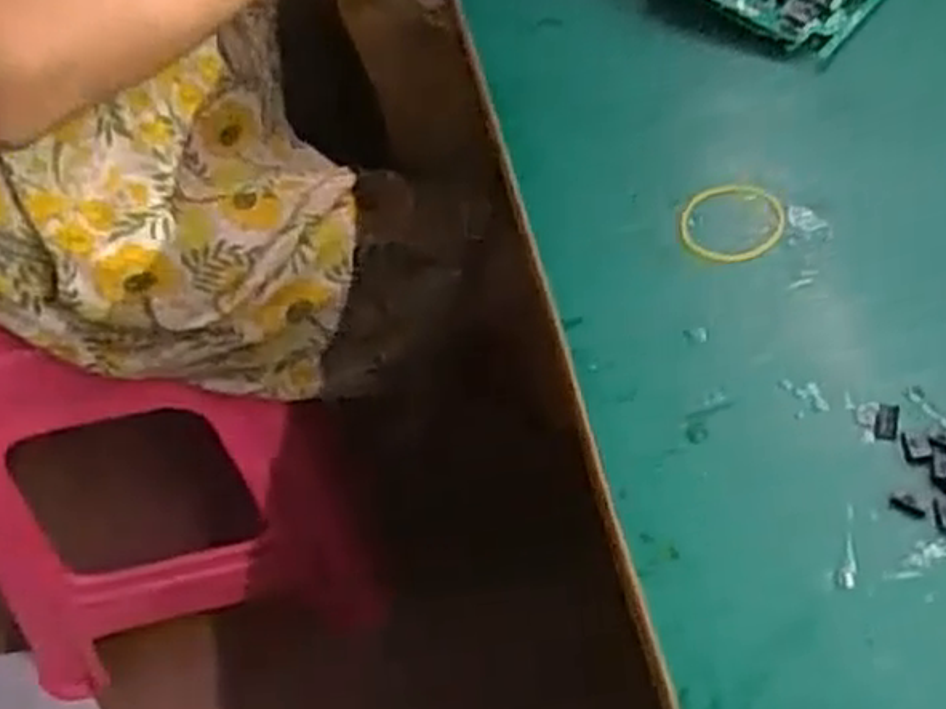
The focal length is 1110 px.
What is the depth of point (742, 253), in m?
0.494
